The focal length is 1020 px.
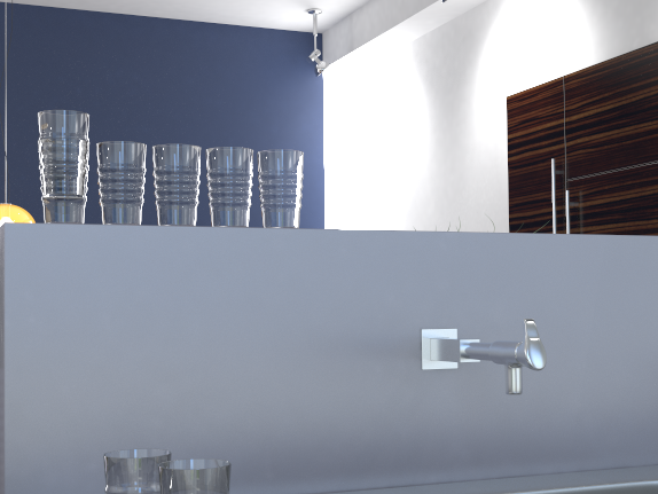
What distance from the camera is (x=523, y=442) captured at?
5.34ft

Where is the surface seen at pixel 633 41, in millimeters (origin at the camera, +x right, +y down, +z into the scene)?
(1591, -1072, 5362)

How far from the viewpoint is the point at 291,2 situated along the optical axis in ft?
25.2

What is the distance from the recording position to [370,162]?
8.34 metres

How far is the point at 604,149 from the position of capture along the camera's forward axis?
546 cm

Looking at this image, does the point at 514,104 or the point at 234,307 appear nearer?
the point at 234,307

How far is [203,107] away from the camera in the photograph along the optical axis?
811 cm

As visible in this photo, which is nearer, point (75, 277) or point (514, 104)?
point (75, 277)

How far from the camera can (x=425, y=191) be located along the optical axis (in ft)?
24.5

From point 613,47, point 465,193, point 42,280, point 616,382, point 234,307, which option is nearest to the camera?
point 42,280

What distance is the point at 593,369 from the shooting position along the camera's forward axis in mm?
1690

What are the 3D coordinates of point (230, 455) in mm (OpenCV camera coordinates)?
(-140, 298, 1441)

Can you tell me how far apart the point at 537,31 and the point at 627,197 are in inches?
55.2

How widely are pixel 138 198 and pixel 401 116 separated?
6517mm

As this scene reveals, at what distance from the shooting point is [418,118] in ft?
24.8

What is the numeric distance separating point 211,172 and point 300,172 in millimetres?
137

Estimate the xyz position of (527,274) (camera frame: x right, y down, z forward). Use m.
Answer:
(0.32, 0.04, 1.65)

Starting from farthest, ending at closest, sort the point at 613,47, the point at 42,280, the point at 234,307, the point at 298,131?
the point at 298,131 > the point at 613,47 > the point at 234,307 > the point at 42,280

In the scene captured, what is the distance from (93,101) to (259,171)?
6539mm

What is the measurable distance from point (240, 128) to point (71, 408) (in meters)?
6.96

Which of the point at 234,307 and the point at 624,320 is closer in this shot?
the point at 234,307

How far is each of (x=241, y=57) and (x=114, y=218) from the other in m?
7.01

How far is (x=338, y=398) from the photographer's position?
1.51 meters
